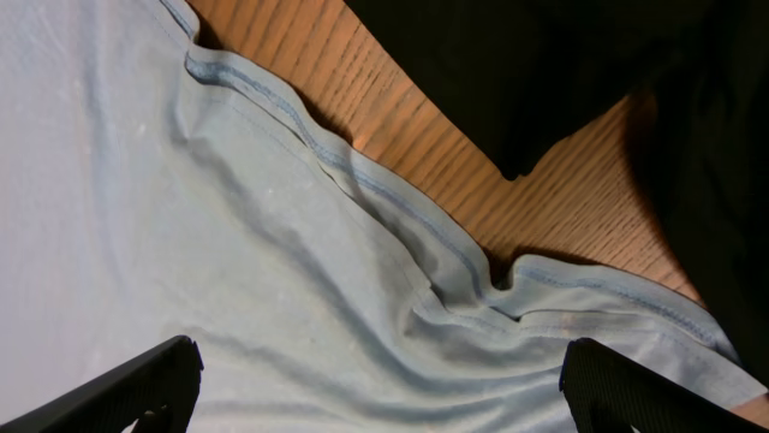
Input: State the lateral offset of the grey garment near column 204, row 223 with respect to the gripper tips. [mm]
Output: Around 110 millimeters left.
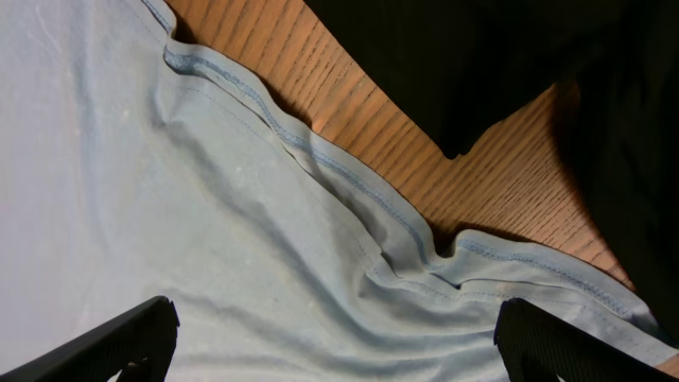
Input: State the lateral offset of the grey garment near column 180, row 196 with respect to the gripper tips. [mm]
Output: Around 110 millimeters left.
